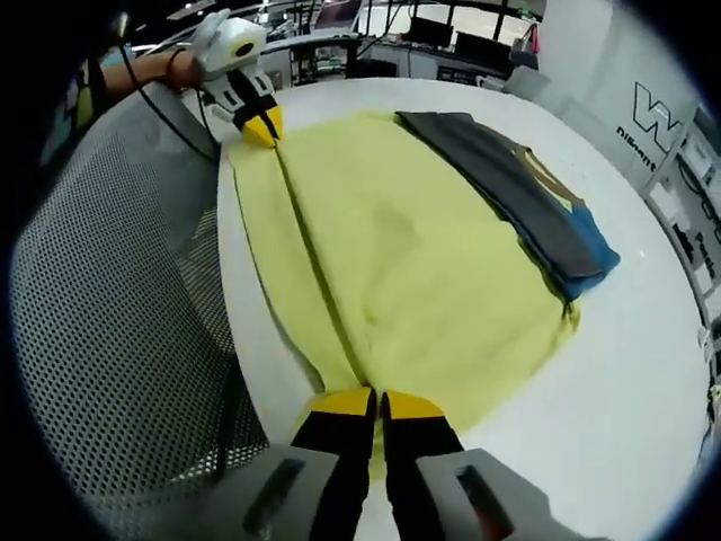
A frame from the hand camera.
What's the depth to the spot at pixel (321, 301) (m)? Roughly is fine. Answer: roughly 0.14 m
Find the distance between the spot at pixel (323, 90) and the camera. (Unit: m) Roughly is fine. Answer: roughly 0.37 m
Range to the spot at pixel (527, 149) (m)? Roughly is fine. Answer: roughly 0.29 m
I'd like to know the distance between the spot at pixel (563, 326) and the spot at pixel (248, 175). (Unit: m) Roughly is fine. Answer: roughly 0.33 m
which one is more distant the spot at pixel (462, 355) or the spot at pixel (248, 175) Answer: the spot at pixel (248, 175)
